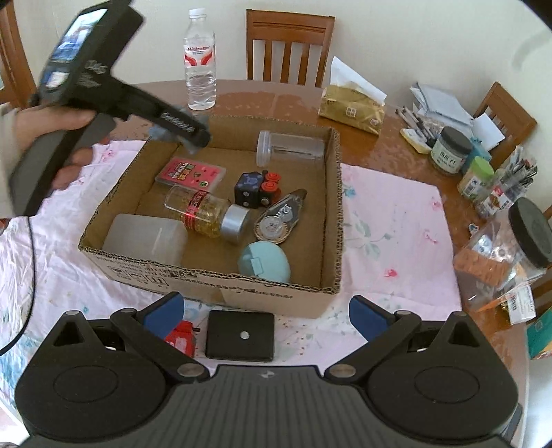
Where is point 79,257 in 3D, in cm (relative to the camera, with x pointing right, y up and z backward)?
(-25.4, -2.8, -27.9)

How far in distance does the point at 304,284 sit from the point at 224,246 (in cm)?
9.7

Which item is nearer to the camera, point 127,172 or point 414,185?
point 127,172

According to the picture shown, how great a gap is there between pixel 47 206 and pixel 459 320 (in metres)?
0.529

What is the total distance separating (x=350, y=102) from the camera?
16.81 inches

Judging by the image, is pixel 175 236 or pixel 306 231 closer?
pixel 175 236

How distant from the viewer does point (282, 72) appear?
102.8 centimetres

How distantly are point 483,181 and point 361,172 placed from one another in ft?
0.788

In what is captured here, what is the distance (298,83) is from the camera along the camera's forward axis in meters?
1.057

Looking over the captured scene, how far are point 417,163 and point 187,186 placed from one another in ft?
1.350

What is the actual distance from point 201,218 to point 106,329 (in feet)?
0.626

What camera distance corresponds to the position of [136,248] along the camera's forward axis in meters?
0.234

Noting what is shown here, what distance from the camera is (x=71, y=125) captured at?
0.428 ft

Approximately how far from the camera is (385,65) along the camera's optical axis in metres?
0.948

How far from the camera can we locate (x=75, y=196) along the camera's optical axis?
0.336 meters

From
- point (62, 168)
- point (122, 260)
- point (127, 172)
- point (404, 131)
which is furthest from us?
point (404, 131)

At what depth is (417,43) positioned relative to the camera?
79.9cm

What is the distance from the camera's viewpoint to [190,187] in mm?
318

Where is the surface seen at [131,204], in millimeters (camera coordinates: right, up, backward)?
(-173, 40, -292)

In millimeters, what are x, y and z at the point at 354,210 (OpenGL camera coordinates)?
(120, 37, -341)

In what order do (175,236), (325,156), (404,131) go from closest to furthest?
(175,236), (325,156), (404,131)

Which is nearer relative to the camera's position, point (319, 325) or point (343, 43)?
point (319, 325)

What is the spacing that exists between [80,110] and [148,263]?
0.447 ft
